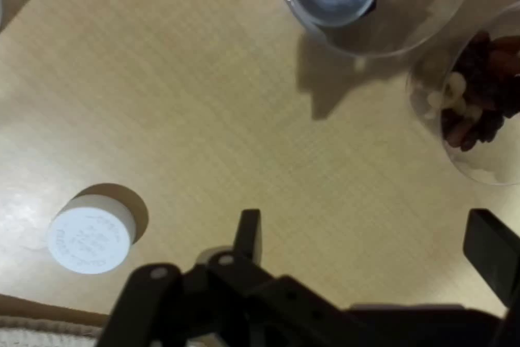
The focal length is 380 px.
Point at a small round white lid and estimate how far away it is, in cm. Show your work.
Position in the image: (91, 234)
Endpoints: (73, 271), (109, 198)
Apparent size = sqrt((109 - 73)^2 + (271 - 198)^2) = 81 px
Real size: about 4.7 cm
Distance = focal length * real size / apparent size = 380 * 4.7 / 81 = 22.0 cm
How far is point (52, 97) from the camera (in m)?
0.200
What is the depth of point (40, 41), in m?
0.190
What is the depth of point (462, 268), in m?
0.303
